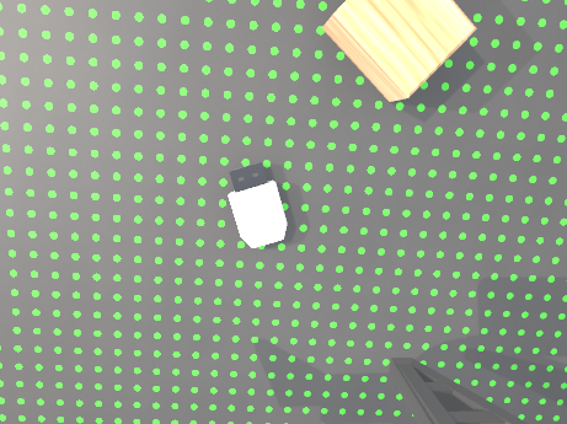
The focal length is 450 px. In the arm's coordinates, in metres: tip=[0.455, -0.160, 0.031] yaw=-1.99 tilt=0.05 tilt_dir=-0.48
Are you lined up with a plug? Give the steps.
Plug: pixel (256, 207)
Where the gripper would land: (214, 255)
Error right in the image ~ 0.018 m
Error up in the image ~ 0.022 m
Image right, in the arm's axes = (cos(yaw), sin(yaw)) = (cos(-1.99), sin(-1.99)) = (-0.407, -0.913)
Image up, in the arm's axes = (-sin(yaw), cos(yaw)) = (0.913, -0.407)
Move = error right * image right + error up * image up = 0.018 * (-0.407, -0.913) + 0.022 * (0.913, -0.407) = (0.013, -0.025) m
Target = tip + move = (0.455, -0.160) + (0.013, -0.025) = (0.468, -0.185) m
Distance to move = sqrt(0.013**2 + (-0.025)**2) = 0.028 m
Lined up (within 0.02 m)? 0.028 >= 0.02, so no
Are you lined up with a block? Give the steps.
Block: pixel (399, 39)
Where the gripper would land: (214, 255)
Error right in the image ~ 0.068 m
Error up in the image ~ 0.085 m
Image right, in the arm's axes = (cos(yaw), sin(yaw)) = (cos(-1.99), sin(-1.99)) = (-0.407, -0.913)
Image up, in the arm's axes = (-sin(yaw), cos(yaw)) = (0.913, -0.407)
Move = error right * image right + error up * image up = 0.068 * (-0.407, -0.913) + 0.085 * (0.913, -0.407) = (0.050, -0.097) m
Target = tip + move = (0.455, -0.160) + (0.050, -0.097) = (0.505, -0.257) m
Distance to move = sqrt(0.050**2 + (-0.097)**2) = 0.109 m
Lined up (within 0.02 m)? 0.109 >= 0.02, so no
